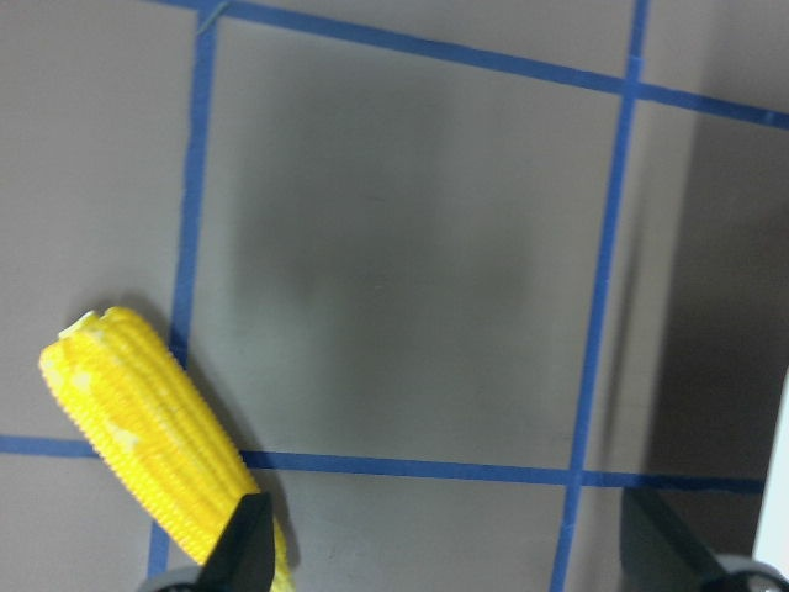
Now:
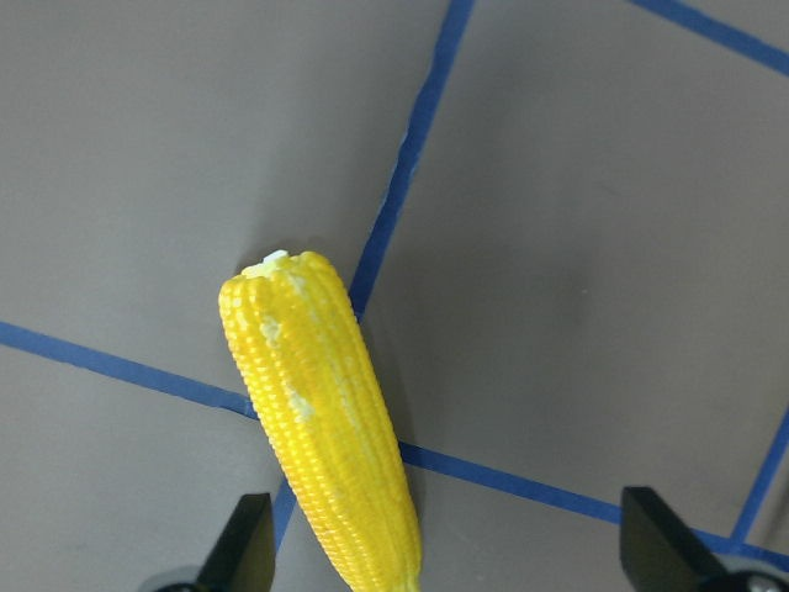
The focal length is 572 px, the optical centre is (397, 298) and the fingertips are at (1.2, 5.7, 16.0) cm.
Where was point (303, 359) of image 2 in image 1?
[117, 398]
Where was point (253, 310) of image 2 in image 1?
[64, 367]
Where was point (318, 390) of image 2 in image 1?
[137, 421]
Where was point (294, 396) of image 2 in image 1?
[117, 431]
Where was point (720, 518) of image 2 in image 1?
[555, 453]
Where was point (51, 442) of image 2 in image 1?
out of view
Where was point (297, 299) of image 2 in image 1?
[99, 349]
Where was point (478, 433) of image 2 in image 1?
[317, 428]
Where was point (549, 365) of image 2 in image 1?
[363, 355]
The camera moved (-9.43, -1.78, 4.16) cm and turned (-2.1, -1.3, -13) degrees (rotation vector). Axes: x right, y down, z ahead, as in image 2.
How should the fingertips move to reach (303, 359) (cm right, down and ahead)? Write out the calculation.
Match in image 1: (117, 398)
Lens distortion: small
Without the rotation = (117, 398) rotated by (2.1, 1.3, 13) degrees = (121, 313)
Shift in x = 121 − 303 = -182 px
Pixels from centre = 121 − 397 = -276 px
Depth = (focal length × move right − pixels from centre × move ahead) ÷ shift = (572 × (-9.43) − (-276) × 4.16) ÷ (-182) = (-5393.96 − (-1148.16)) ÷ (-182) = -4245.8 ÷ (-182) = 23.3 cm
Right of the camera = (x − centre x) × depth ÷ focal length = (303 − 397) × 23.3 ÷ 572 = -3.8 cm
Down from the camera = (y − centre y) × depth ÷ focal length = (359 − 298) × 23.3 ÷ 572 = 2.5 cm
Offset = (right, down, depth) − fingertips = (-3.8, 2.5, 23.3) − (1.2, 5.7, 16.0) = (-5.0, -3.2, 7.3) cm
Between the fingers? no
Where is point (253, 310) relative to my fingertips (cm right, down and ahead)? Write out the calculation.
Match in image 1: (64, 367)
Lens distortion: small
Without the rotation = (64, 367) rotated by (2.1, 1.3, 13) degrees = (77, 271)
Shift in x = 77 − 253 = -176 px
Pixels from centre = 77 − 397 = -320 px
Depth = (focal length × move right − pixels from centre × move ahead) ÷ shift = (572 × (-9.43) − (-320) × 4.16) ÷ (-176) = (-5393.96 − (-1331.2)) ÷ (-176) = -4062.76 ÷ (-176) = 23.1 cm
Right of the camera = (x − centre x) × depth ÷ focal length = (253 − 397) × 23.1 ÷ 572 = -5.8 cm
Down from the camera = (y − centre y) × depth ÷ focal length = (310 − 298) × 23.1 ÷ 572 = 0.5 cm
Offset = (right, down, depth) − fingertips = (-5.8, 0.5, 23.1) − (1.2, 5.7, 16.0) = (-7.0, -5.2, 7.1) cm
Between the fingers? no
